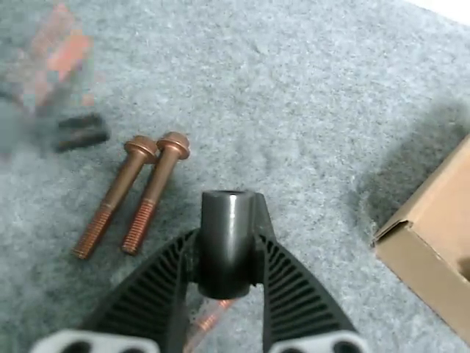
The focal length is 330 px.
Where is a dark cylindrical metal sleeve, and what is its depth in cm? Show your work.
Position in the image: (225, 238)
Endpoints: (225, 299), (227, 191)
Span in pixels = sqrt((227 - 225)**2 + (299 - 191)**2) = 108 px
Actual span ~ 3.6 cm
Distance = focal length * actual span / span in pixels = 330 * 3.6 / 108 = 11.0 cm
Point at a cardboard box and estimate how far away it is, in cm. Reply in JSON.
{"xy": [423, 243], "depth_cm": 15.6}
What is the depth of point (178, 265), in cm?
10.1
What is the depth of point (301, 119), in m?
0.23
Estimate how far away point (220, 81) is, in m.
0.24
